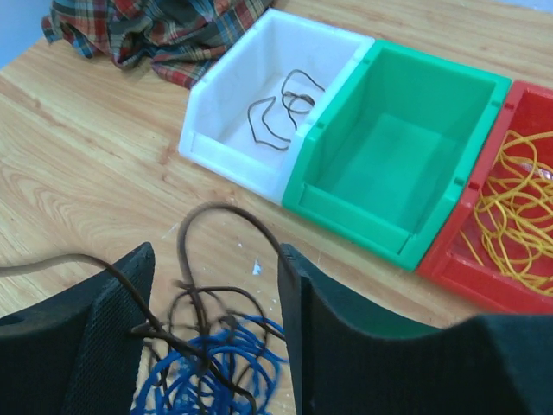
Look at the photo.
Do we move right or left to line up with the plaid cloth at (182,32)?
1. right
2. left
2
By how much, and which way, is the white bin at (287,43) off to the side of the gripper?
1. left by 0.066 m
2. right by 0.066 m
2
Would a 0.7 m advance of the TCP along its approach vector fall short of the white bin at (287,43)?
1. Yes
2. No
2
